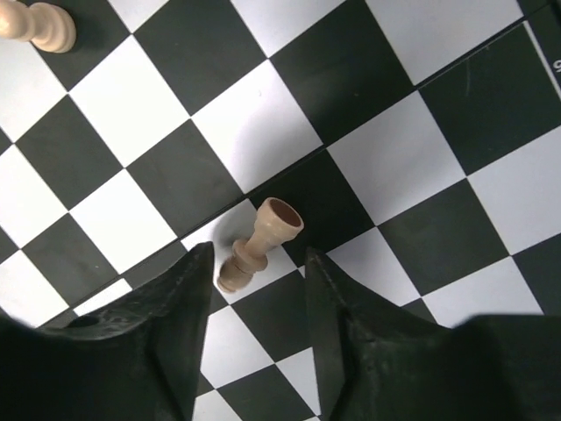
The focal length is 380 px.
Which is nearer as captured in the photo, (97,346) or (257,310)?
(97,346)

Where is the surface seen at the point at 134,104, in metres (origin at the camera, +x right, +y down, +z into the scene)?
(-0.055, -0.040, 0.141)

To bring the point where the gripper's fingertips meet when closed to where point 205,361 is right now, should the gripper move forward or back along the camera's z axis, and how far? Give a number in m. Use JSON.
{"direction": "forward", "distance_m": 0.029}

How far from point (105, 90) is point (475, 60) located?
13.0 centimetres

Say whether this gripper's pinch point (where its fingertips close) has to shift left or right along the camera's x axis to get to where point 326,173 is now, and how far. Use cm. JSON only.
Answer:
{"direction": "right", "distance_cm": 2.6}

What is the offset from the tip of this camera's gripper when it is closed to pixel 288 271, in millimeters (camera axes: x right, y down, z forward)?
(13, 8, 7)

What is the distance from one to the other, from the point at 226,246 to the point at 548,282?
0.406 feet

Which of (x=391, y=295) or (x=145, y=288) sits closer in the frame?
(x=145, y=288)

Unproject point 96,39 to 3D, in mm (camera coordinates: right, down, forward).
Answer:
(-67, -63, 135)

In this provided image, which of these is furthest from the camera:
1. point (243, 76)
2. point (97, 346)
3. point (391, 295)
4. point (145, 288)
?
point (391, 295)

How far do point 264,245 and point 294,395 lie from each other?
87mm

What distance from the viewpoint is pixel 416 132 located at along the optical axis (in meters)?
0.133

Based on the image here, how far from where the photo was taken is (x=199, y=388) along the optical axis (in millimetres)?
184

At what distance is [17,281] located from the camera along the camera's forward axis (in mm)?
177

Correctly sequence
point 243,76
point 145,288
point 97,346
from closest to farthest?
point 97,346, point 145,288, point 243,76

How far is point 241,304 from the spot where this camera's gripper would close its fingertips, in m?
0.029

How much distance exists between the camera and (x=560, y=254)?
5.56 inches

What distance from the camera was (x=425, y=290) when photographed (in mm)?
152

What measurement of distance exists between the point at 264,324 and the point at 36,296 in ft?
0.370

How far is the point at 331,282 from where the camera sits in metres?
0.103

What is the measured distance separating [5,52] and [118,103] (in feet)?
0.161

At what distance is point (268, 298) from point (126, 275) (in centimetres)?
6.5

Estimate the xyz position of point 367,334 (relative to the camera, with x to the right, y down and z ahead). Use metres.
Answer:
(0.015, 0.021, 0.064)

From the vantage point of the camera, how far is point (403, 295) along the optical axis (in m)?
0.154

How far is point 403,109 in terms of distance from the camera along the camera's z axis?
0.131 m

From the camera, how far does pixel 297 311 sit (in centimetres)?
16.2

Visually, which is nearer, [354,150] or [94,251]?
[354,150]
